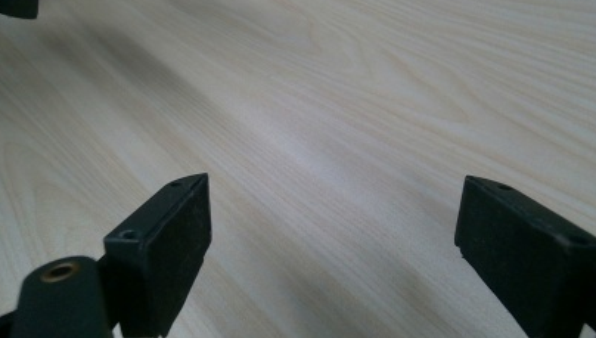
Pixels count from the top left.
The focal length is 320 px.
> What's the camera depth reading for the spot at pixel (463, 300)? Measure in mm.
117 millimeters.
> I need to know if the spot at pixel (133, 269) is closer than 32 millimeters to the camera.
No.
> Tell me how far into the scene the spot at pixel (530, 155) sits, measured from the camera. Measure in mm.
145 millimeters.
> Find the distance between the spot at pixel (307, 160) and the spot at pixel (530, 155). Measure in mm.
103 millimeters.
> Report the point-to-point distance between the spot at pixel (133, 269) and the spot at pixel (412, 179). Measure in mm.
119 millimeters.
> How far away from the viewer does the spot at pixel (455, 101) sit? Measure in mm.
166 millimeters.
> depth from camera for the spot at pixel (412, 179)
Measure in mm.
145 millimeters.
